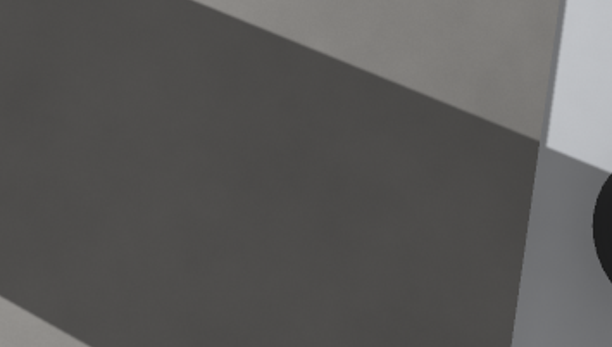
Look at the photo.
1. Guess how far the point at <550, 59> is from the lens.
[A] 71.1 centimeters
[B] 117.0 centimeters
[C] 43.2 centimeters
[C] 43.2 centimeters
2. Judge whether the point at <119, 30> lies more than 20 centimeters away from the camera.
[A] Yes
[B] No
[A] Yes
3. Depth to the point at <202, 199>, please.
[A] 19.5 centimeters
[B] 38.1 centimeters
[B] 38.1 centimeters
